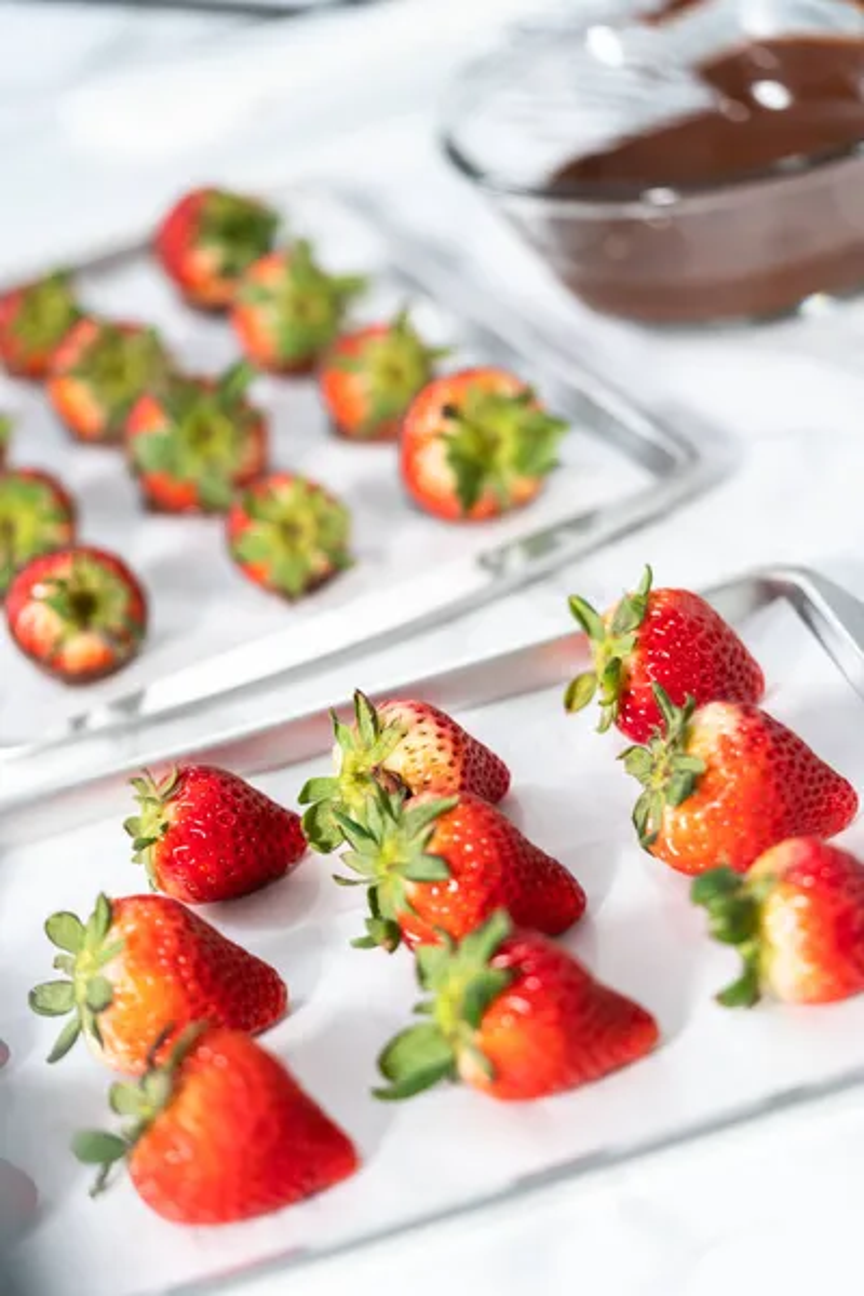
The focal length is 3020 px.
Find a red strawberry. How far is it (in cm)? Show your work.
Pixel: (219, 1135)
Endpoints: (76, 1135), (353, 1145)
Apparent span = sqrt((353 - 76)^2 + (1145 - 1135)^2) = 277 px
True span ≈ 4.8 cm
Distance = focal length * true span / apparent span = 3020 * 4.8 / 277 = 52.3 cm
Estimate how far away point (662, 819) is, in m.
0.57
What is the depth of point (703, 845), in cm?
56.7
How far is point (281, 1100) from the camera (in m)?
0.53
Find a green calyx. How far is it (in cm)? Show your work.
Pixel: (448, 1014)
Endpoints: (400, 1098), (502, 910)
Apparent span = sqrt((502 - 400)^2 + (1098 - 910)^2) = 214 px
True span ≈ 3.7 cm
Distance = focal length * true span / apparent span = 3020 * 3.7 / 214 = 52.2 cm
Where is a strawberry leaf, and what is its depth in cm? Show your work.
Pixel: (415, 1061)
Endpoints: (376, 1096), (443, 1037)
Apparent span = sqrt((443 - 376)^2 + (1096 - 1037)^2) = 89 px
True span ≈ 1.6 cm
Distance = focal length * true span / apparent span = 3020 * 1.6 / 89 = 54.3 cm
